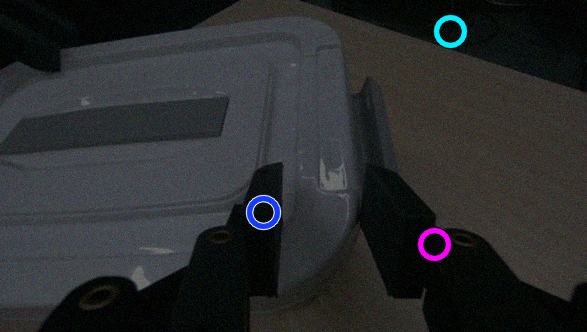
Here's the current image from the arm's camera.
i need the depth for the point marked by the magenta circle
7.1 centimetres
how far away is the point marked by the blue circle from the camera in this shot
7.1 centimetres
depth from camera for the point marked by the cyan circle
141.1 centimetres
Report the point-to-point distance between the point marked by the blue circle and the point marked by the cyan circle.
167.2 centimetres
